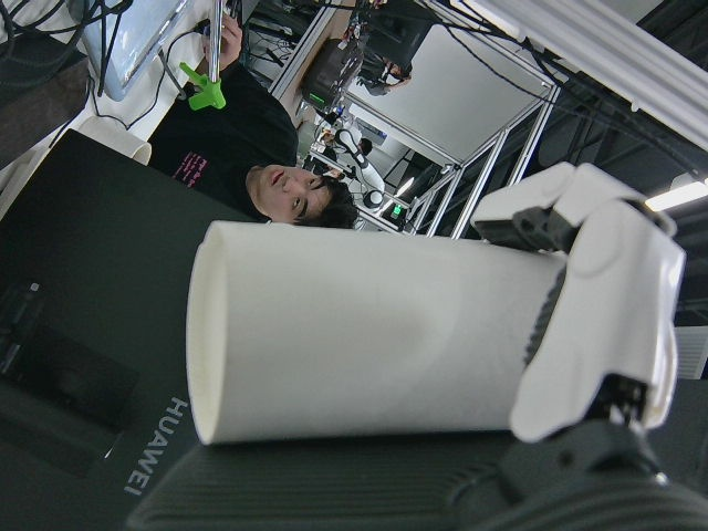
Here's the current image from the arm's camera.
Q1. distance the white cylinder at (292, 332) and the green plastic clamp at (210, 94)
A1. Around 1053 millimeters.

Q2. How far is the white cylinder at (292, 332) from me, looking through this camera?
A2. The camera is 100 millimeters from the white cylinder at (292, 332).

